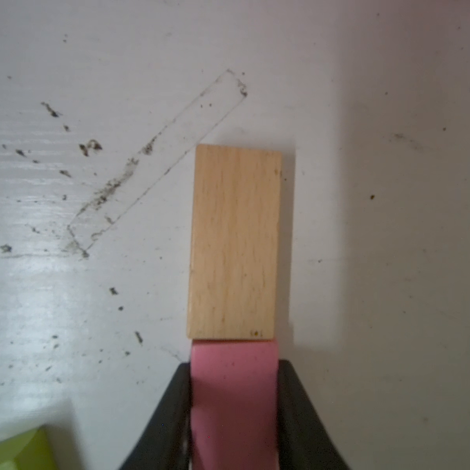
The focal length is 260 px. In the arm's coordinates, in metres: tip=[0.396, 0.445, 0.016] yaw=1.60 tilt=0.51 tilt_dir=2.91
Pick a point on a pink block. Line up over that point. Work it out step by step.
Pink block: pixel (234, 410)
Spot straight below the gripper: (228, 381)
Gap right in the picture ≈ 0.000 m
Gap up in the picture ≈ -0.002 m
Picture right, in the arm's axes = (cos(yaw), sin(yaw)) = (cos(1.60), sin(1.60)) = (-0.029, 1.000)
Picture up, in the arm's axes = (-sin(yaw), cos(yaw)) = (-1.000, -0.029)
Move = gap right · picture right + gap up · picture up = 0.000 · (-0.029, 1.000) + (-0.002) · (-1.000, -0.029) = (0.002, 0.000) m
New position = tip + move = (0.396, 0.445) + (0.002, 0.000) = (0.398, 0.445) m
Distance to move = √(0.002² + 0.000²) = 0.002 m
Lined up to begin with (within 0.02 m)? 0.002 < 0.02, so yes
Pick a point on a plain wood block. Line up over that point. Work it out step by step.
Plain wood block: pixel (235, 242)
Spot straight below the gripper: (228, 381)
Gap right in the picture ≈ 0.000 m
Gap up in the picture ≈ 0.047 m
Picture right, in the arm's axes = (cos(yaw), sin(yaw)) = (cos(1.60), sin(1.60)) = (-0.029, 1.000)
Picture up, in the arm's axes = (-sin(yaw), cos(yaw)) = (-1.000, -0.029)
Move = gap right · picture right + gap up · picture up = 0.000 · (-0.029, 1.000) + 0.047 · (-1.000, -0.029) = (-0.047, -0.001) m
New position = tip + move = (0.396, 0.445) + (-0.047, -0.001) = (0.349, 0.444) m
Distance to move = √((-0.047)² + (-0.001)²) = 0.047 m
Lined up to begin with (within 0.02 m)? 0.047 ≥ 0.02, so no
